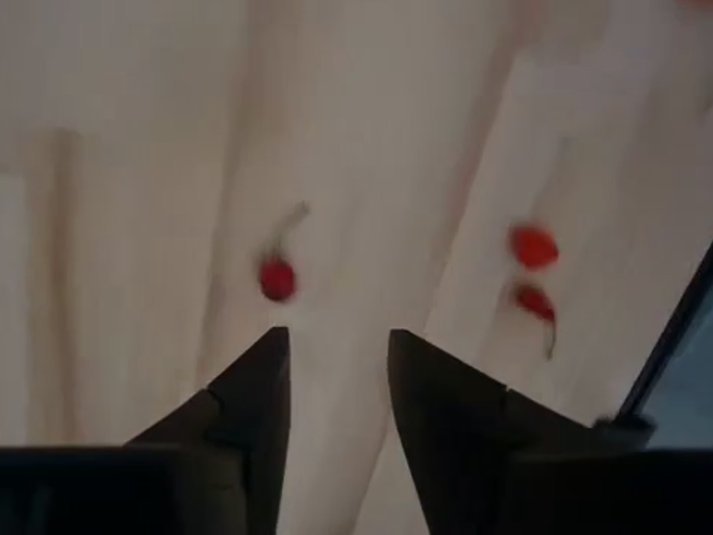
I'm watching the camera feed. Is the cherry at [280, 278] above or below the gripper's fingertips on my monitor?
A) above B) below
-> A
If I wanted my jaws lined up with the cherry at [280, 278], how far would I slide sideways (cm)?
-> 1.9 cm to the left
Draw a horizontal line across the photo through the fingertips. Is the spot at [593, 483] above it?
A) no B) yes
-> A
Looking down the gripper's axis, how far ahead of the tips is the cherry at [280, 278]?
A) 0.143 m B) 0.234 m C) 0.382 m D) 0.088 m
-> A
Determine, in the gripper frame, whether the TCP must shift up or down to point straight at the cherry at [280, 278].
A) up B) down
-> B
